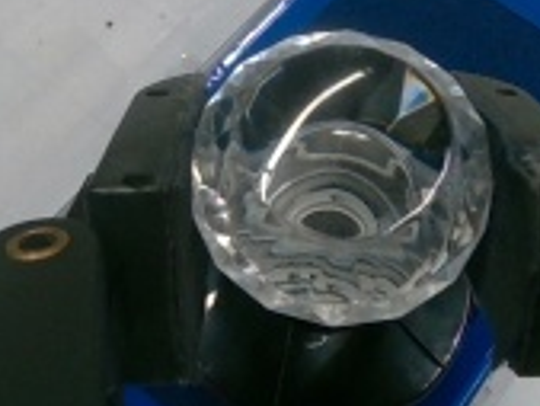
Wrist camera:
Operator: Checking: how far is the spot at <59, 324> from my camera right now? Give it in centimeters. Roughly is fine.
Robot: Roughly 7 centimeters from the viewpoint.
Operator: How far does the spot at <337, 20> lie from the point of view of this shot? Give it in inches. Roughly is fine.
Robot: About 6 inches.
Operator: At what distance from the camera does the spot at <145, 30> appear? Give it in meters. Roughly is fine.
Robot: 0.17 meters or so.
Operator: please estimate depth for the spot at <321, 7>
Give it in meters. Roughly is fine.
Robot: About 0.16 meters from the camera.
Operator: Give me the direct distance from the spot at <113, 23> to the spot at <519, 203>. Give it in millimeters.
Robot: Around 121 millimeters.
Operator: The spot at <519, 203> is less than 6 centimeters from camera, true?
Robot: no
